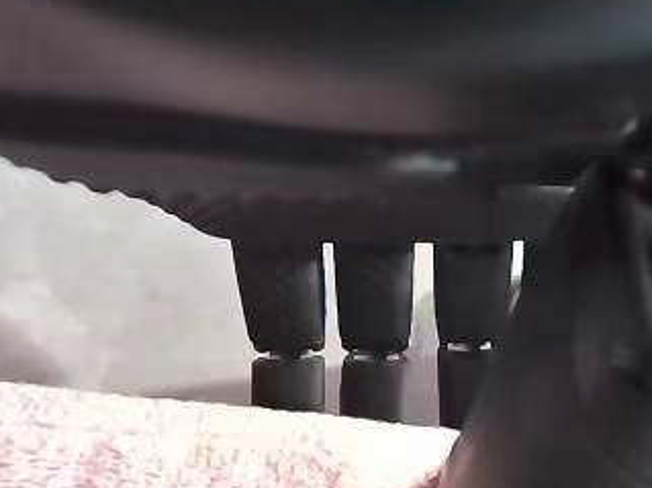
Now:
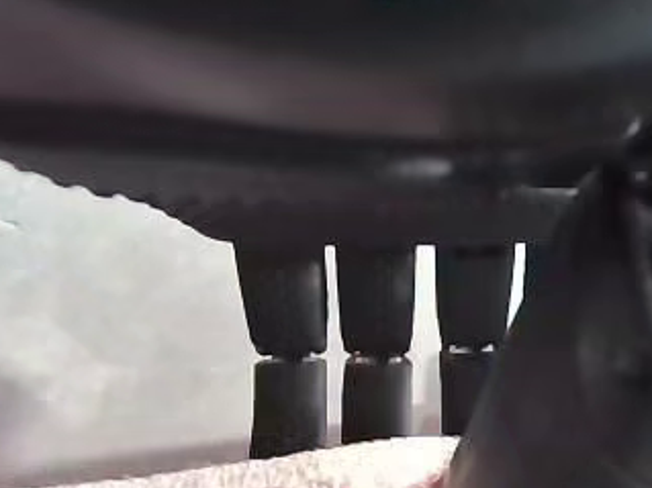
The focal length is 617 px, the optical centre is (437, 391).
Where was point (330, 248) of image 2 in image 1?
on the gripper
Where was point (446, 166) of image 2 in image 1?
on the gripper
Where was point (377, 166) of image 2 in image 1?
on the gripper
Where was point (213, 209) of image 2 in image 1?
on the gripper
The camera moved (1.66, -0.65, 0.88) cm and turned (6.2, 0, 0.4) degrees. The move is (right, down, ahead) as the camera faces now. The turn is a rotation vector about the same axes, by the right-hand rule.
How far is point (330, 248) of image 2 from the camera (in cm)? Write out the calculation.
Match in image 1: it moves with the camera, so can't triangulate
Depth by eye ~ 6.4 cm
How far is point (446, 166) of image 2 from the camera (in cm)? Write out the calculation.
Match in image 1: it moves with the camera, so can't triangulate
Depth by eye ~ 5.8 cm
